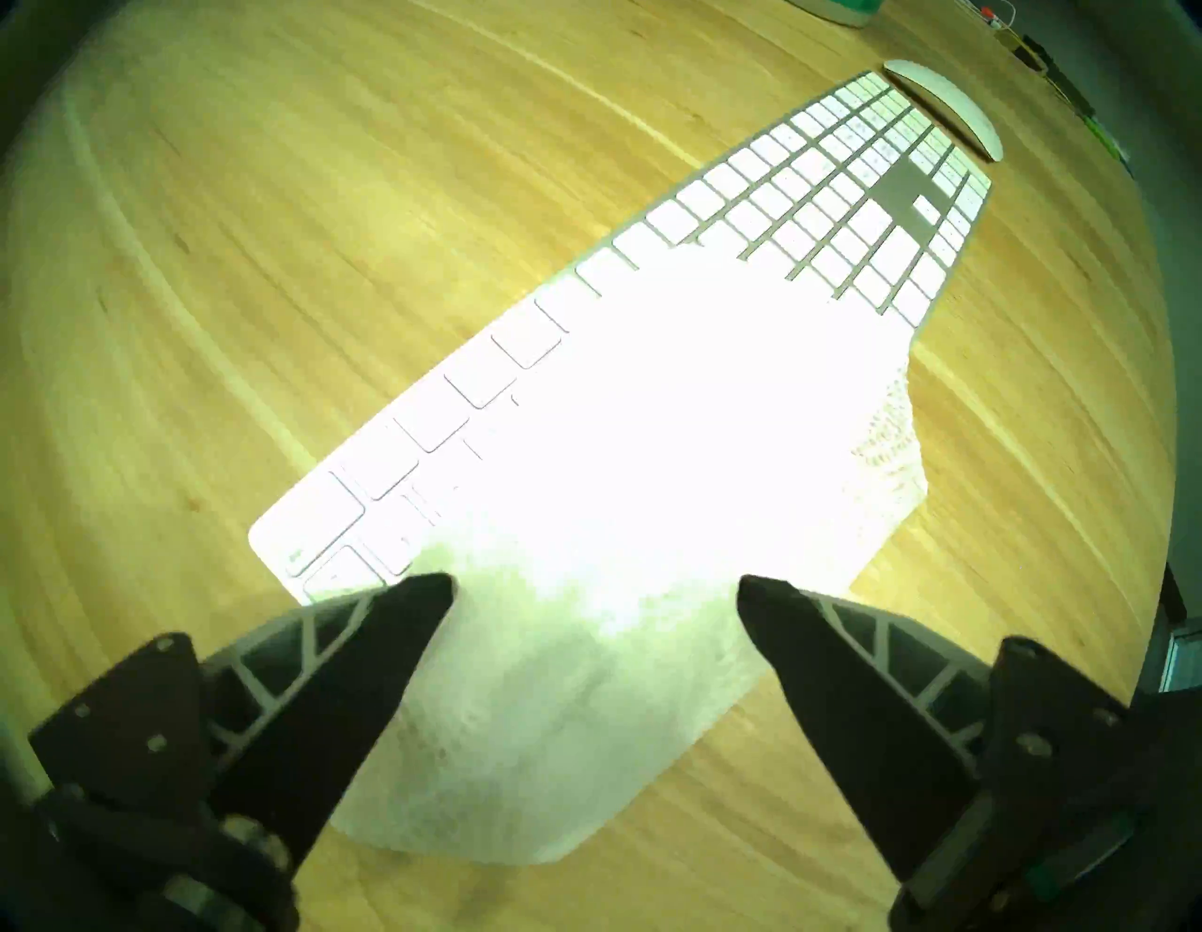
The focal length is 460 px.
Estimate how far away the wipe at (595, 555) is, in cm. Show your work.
True span ≈ 10.0 cm
Endpoints: (492, 456), (742, 696)
Span in the image = √((742 - 492)² + (696 - 456)²) = 347 px
Depth = focal length × true span / span in the image = 460 × 10.0 / 347 = 13.3 cm
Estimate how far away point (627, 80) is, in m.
0.205
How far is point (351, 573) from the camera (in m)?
0.113
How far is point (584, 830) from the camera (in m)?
0.110
